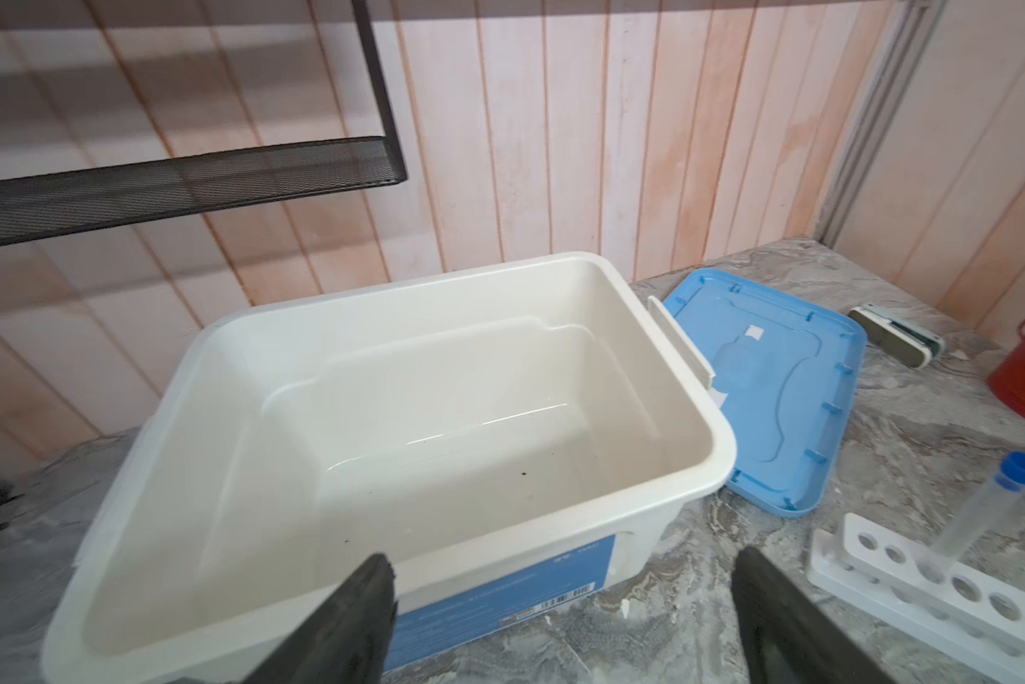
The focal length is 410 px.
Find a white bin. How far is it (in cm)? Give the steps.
Position in the image: (723, 450)
Edges: (90, 530), (724, 416)
Apparent size = √((724 - 90)² + (530 - 416)²) = 644 px
Physical size ≈ 33.2 cm
Depth = focal length × physical size / apparent size = 410 × 33.2 / 644 = 21.1 cm
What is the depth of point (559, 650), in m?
0.308
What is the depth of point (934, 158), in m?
0.622
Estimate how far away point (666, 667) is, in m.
0.301
